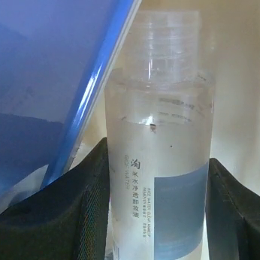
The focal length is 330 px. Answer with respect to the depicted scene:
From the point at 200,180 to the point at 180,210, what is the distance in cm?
1.4

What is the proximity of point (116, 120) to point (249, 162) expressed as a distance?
0.300 ft

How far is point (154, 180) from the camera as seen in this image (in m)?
0.115

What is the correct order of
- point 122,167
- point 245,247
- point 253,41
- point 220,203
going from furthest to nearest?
point 253,41 > point 122,167 > point 220,203 > point 245,247

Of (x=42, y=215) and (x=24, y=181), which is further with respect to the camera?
(x=24, y=181)

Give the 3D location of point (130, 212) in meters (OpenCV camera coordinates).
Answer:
(0.000, 0.031, 0.123)

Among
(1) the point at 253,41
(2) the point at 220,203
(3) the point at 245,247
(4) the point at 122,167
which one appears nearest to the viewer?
(3) the point at 245,247

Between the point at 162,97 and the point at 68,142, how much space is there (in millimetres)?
34

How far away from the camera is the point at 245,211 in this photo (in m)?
0.082

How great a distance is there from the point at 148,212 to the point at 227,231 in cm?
3.9

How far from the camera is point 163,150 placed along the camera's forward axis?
0.111 metres

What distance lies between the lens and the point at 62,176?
0.364ft

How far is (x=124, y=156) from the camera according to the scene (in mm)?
117

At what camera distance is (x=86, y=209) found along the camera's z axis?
3.52 inches

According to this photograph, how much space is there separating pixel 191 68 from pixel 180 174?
0.038m

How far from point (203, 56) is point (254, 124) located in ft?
0.145

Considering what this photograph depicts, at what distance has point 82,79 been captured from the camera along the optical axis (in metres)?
0.098

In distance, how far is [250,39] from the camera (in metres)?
0.149

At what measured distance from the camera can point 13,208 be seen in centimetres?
8.8

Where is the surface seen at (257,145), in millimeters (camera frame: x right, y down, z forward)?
(67, 8, 165)

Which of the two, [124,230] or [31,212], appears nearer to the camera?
[31,212]

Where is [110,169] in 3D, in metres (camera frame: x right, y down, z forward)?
(-0.007, 0.015, 0.126)

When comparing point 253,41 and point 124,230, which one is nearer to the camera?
point 124,230
